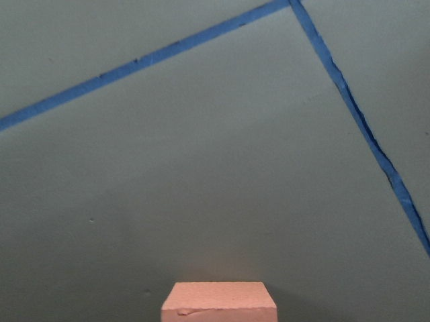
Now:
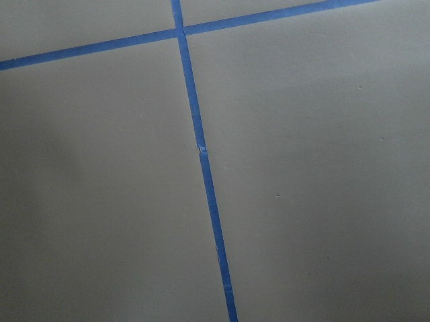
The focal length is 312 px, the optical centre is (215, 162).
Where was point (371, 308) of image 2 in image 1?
out of view
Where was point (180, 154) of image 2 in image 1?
out of view
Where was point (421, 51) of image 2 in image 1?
[173, 143]
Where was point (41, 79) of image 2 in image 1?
out of view
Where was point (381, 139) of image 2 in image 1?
[148, 292]
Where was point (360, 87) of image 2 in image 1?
[94, 219]
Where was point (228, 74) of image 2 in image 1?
out of view
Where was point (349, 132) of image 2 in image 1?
[94, 295]
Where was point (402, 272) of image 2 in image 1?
out of view
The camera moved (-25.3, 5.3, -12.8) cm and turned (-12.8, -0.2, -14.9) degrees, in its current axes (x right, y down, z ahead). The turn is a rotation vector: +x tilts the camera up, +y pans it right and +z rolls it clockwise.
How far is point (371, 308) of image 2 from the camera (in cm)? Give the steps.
Same point in image 1: out of view, so can't triangulate
Depth by eye ≈ 37.7 cm
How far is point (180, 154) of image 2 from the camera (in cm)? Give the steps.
Same point in image 1: out of view, so can't triangulate
Depth by eye ≈ 36.2 cm
